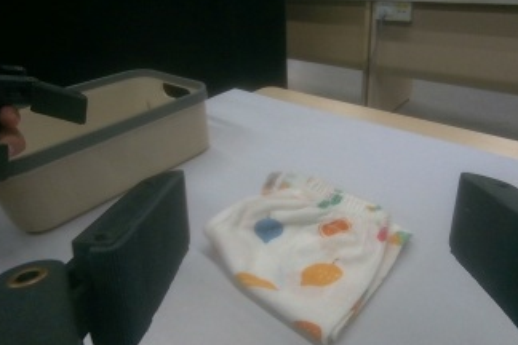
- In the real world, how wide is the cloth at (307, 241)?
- 14.5 cm
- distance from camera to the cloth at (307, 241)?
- 31.6 cm
